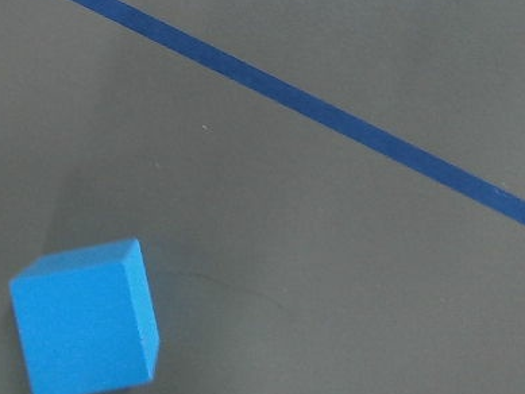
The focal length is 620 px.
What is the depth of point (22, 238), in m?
0.304
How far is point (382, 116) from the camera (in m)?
0.298
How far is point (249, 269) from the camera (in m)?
0.300
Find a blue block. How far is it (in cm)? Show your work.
Position in the image: (83, 309)
Opposite edges: (72, 251), (99, 390)
Size in pixels = sqrt((99 - 72)^2 + (390 - 251)^2) = 142 px
Real size ≈ 6.1 cm
Depth = focal length * real size / size in pixels = 620 * 6.1 / 142 = 26.6 cm
